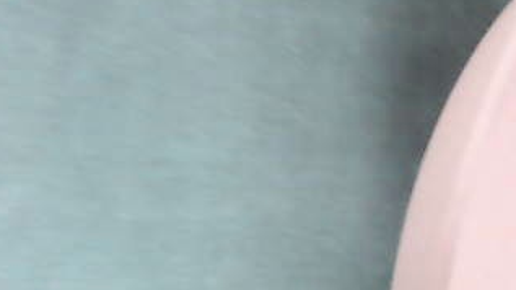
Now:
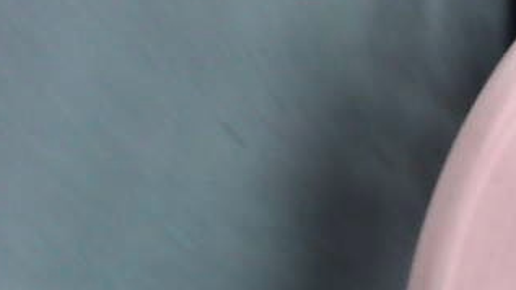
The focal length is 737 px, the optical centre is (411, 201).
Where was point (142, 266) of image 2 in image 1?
out of view
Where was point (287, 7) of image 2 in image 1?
[239, 278]
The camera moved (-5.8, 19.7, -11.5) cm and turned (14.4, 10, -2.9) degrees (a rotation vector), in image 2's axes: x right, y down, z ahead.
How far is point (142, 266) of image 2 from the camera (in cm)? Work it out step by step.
Same point in image 1: out of view, so can't triangulate
Estimated depth ≈ 32.7 cm
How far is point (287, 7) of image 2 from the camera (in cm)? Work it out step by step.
Same point in image 1: (239, 278)
Lens distortion: small
With the camera's turn undone = (239, 278) rotated by (-14.4, -10, 2.9) degrees = (71, 472)
Disparity in y = 472 - 7 = 465 px
Pixels from centre = 472 - 201 = 271 px
Depth = (focal length * move down - pixels from centre * move ahead) / disparity = (737 * 19.7 - 271 * (-11.5)) / 465 = (14518.9 - (-3116.5)) / 465 = 17635.4 / 465 = 37.9 cm
